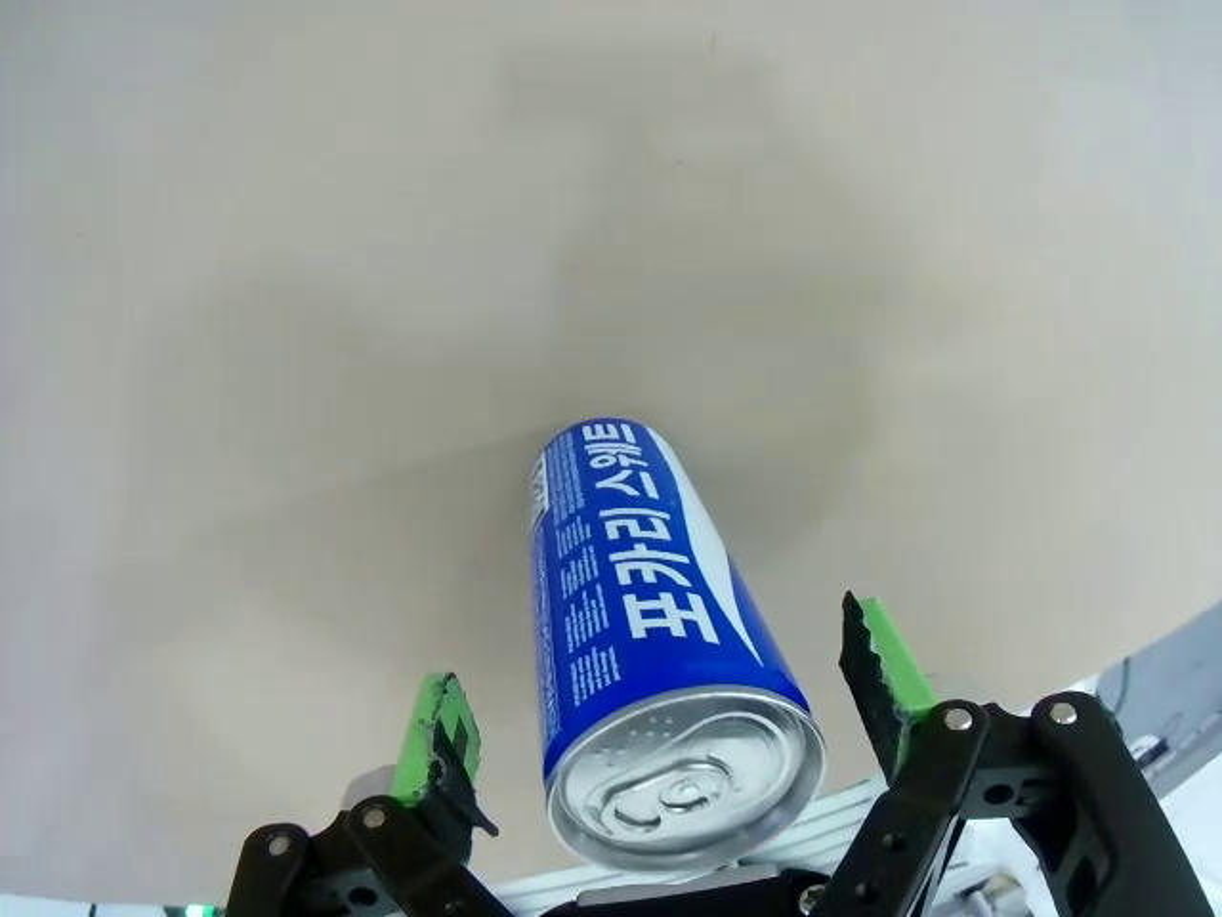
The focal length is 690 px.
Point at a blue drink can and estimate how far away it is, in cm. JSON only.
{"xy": [680, 736], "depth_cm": 10.6}
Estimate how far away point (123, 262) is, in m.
0.18
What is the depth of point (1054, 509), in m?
0.26
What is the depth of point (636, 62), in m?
0.18
